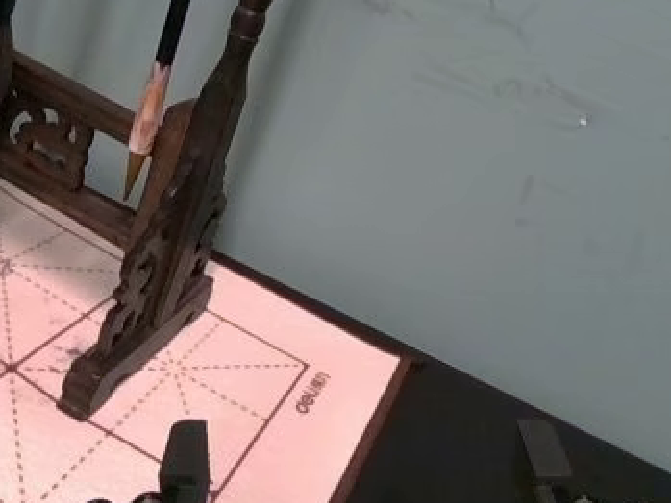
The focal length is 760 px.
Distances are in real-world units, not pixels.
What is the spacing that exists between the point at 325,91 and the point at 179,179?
0.142 meters

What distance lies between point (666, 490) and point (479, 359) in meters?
0.116

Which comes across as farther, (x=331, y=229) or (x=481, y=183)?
(x=331, y=229)

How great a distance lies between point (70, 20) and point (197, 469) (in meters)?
0.355

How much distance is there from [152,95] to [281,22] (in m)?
0.138

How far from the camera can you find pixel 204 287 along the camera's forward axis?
37.3 centimetres

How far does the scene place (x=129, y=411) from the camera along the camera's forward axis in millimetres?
319

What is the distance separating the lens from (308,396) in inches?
14.42

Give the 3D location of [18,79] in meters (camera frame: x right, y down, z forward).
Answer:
(-0.133, -0.072, 0.312)

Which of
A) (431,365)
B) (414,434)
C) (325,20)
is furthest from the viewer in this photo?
(431,365)

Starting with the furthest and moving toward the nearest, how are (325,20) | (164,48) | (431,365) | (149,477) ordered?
(431,365) > (325,20) > (149,477) > (164,48)

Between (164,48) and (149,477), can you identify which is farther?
(149,477)

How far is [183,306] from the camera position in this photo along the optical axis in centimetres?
35.5

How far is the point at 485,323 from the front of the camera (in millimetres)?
436

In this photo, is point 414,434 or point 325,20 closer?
point 414,434

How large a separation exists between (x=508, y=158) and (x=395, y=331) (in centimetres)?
12.5

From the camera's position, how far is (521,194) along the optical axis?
0.401m

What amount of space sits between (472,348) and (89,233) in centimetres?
22.6

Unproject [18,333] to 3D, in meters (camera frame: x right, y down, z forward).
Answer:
(-0.139, 0.036, 0.331)

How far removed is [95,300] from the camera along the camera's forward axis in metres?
0.368

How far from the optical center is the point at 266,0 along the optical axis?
0.267 meters

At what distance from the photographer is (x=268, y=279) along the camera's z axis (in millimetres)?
439

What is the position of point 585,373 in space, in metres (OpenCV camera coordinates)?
(0.140, 0.068, 0.431)
